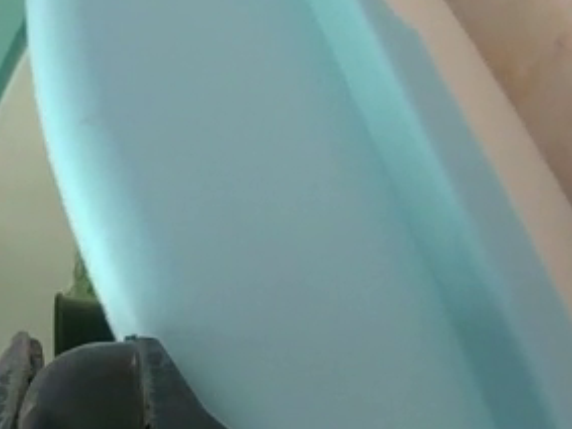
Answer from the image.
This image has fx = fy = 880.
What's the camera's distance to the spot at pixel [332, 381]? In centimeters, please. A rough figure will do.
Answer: 15 cm
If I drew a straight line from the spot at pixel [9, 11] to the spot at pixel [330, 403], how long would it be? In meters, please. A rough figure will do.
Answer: 0.29 m
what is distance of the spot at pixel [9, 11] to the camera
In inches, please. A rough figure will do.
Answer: 15 in
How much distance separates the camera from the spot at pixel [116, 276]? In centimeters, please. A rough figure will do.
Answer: 16 cm
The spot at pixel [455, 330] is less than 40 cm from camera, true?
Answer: Yep
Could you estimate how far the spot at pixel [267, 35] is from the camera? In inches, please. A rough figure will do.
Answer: 8 in
